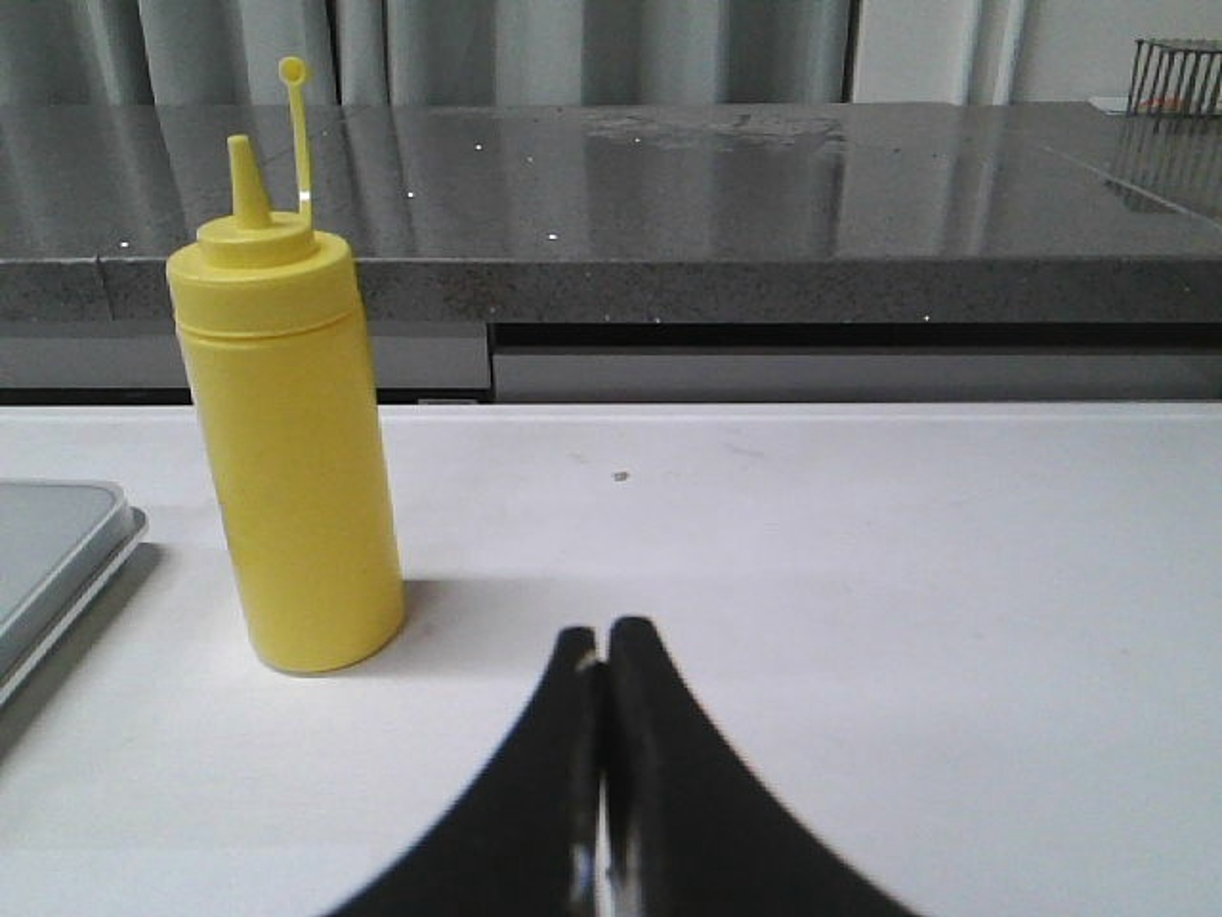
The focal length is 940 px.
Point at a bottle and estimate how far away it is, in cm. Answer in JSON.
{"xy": [270, 310], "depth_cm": 30.2}
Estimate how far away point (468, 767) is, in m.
0.332
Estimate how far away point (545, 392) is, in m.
0.606
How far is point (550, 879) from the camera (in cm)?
6.4
